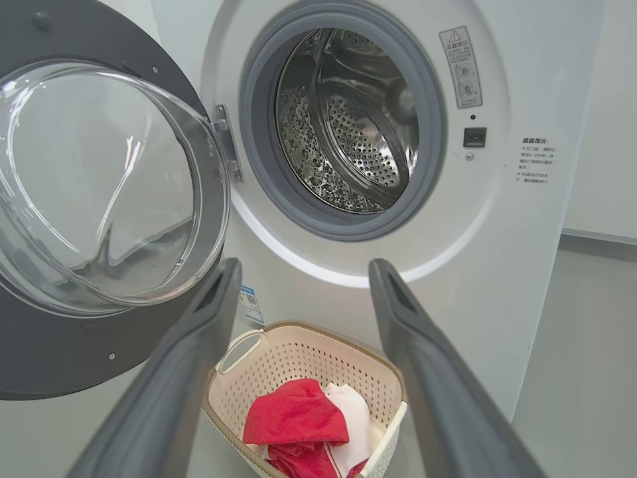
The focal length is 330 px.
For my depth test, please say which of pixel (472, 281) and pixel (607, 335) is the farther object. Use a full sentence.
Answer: Of pixel (472, 281) and pixel (607, 335), the more distant from the viewpoint is pixel (607, 335).
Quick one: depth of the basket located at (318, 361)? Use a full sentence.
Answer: The camera is separated from the basket located at (318, 361) by 59.0 centimetres.
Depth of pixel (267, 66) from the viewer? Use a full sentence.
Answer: From where the picture was taken, pixel (267, 66) is about 48.0 centimetres away.
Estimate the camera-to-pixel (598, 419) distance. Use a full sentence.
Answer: From the lens, pixel (598, 419) is about 50.5 centimetres away.
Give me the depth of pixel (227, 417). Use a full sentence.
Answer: Along the camera's viewing axis, pixel (227, 417) is 49.2 centimetres out.
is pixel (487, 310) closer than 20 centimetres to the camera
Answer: no
